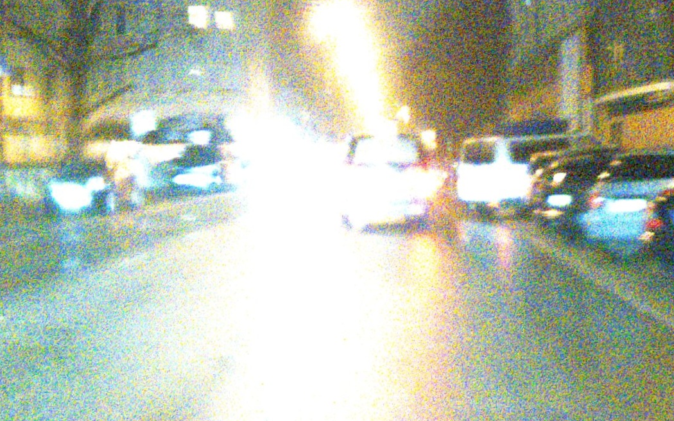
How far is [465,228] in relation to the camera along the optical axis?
26.5 m

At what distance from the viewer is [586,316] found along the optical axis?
34.5ft

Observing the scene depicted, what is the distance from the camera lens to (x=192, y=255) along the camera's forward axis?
16.0 metres

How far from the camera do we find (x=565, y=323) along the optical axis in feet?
32.5

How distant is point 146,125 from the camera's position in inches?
1689

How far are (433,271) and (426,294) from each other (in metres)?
2.59

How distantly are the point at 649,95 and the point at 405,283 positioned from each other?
28.1 meters

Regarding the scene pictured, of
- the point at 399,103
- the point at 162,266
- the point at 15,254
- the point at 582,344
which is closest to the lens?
the point at 582,344

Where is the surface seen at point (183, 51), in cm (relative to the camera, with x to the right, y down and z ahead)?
(-985, -976, 6572)

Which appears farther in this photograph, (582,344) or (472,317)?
(472,317)

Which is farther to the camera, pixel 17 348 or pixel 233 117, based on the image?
pixel 233 117

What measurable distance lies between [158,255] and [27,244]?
4096 mm

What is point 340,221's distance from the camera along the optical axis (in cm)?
2150

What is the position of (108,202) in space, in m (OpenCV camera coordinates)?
(-5.57, -0.18, 24.99)

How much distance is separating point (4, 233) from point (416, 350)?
48.8 ft

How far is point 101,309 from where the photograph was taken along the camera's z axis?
10003 millimetres

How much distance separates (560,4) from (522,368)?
5226 cm

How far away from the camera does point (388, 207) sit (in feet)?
70.6

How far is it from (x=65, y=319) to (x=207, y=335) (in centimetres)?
160

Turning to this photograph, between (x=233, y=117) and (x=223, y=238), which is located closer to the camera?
(x=223, y=238)

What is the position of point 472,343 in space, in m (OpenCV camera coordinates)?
(1.11, 1.04, 8.73)

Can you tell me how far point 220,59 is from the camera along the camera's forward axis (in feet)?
217

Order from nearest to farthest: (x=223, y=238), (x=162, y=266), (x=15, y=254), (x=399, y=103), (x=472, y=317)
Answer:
1. (x=472, y=317)
2. (x=162, y=266)
3. (x=15, y=254)
4. (x=223, y=238)
5. (x=399, y=103)
